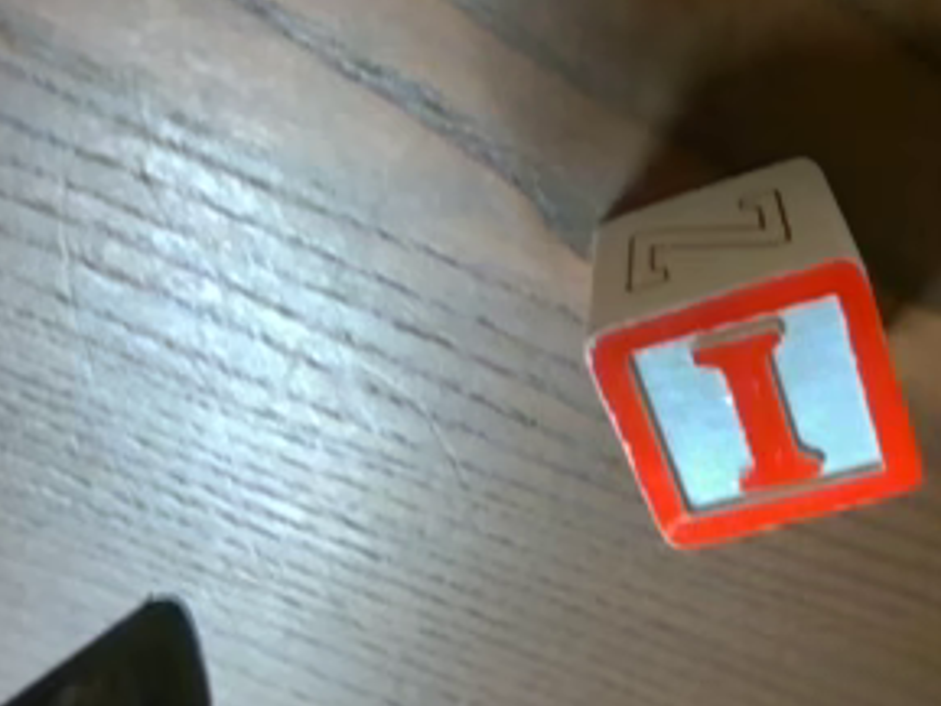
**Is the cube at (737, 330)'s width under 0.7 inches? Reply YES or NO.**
NO

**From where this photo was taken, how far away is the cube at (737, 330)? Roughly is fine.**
4 inches

